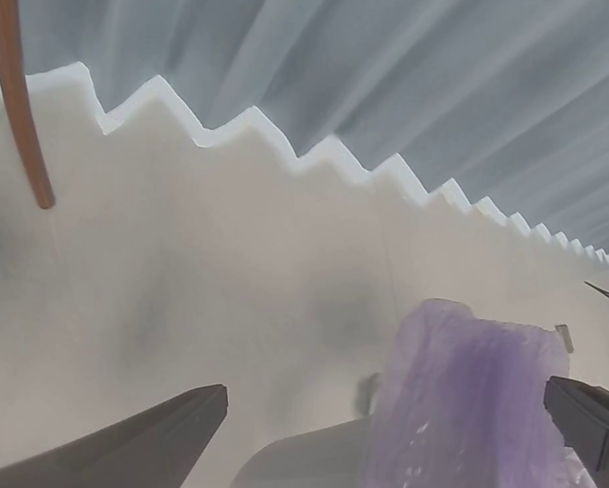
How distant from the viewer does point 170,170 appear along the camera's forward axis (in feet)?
1.983

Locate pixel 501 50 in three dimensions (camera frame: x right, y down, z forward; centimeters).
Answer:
(32.7, -33.5, 46.8)

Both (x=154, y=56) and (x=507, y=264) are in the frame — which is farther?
(x=507, y=264)

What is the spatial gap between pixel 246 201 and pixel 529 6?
0.611m

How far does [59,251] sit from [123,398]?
0.736 ft

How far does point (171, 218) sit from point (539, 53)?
78.5cm

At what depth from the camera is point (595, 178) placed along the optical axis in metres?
0.869

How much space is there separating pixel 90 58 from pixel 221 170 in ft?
1.028

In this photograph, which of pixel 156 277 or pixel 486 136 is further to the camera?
pixel 486 136

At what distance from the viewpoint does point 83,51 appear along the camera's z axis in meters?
0.522

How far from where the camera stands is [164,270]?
1.753 ft

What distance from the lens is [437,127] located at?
2.552 ft

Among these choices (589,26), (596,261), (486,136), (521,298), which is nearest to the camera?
(589,26)

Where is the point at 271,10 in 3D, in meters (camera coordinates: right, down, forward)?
(-0.059, -0.322, 0.422)

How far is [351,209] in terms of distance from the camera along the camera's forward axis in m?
0.775

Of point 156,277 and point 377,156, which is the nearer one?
point 156,277

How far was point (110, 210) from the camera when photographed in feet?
1.730

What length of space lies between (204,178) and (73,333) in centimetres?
33.8

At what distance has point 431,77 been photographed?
1.897 feet

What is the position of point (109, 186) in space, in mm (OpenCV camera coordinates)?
(-325, -88, 539)

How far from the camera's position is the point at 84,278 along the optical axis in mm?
473

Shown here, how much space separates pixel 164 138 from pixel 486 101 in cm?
68.7

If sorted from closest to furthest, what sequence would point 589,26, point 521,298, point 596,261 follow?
1. point 589,26
2. point 521,298
3. point 596,261
